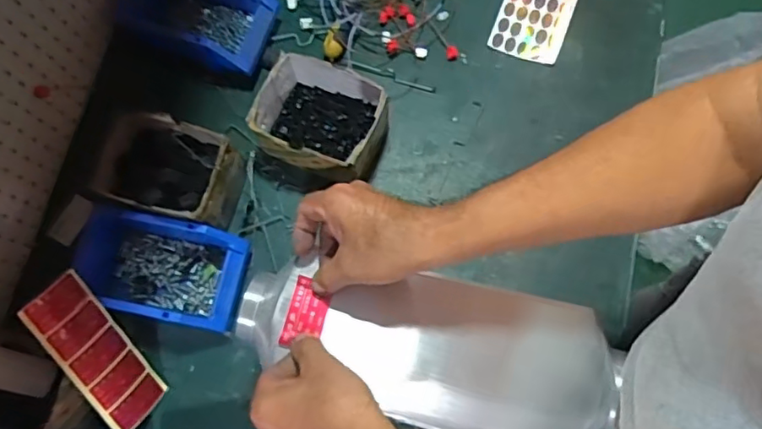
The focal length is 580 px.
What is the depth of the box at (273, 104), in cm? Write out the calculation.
Opposite edges: (257, 92), (382, 141)
Physical span ≈ 16.8 cm
Apparent span = √((382 - 257)² + (141 - 92)²) = 134 px
Distance = focal length × physical span / apparent span = 580 × 16.8 / 134 = 72.7 cm
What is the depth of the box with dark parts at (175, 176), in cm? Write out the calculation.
Opposite edges: (102, 144), (241, 192)
Physical span ≈ 18.1 cm
Apparent span = √((241 - 102)² + (192 - 144)²) = 147 px
Distance = focal length × physical span / apparent span = 580 × 18.1 / 147 = 71.4 cm
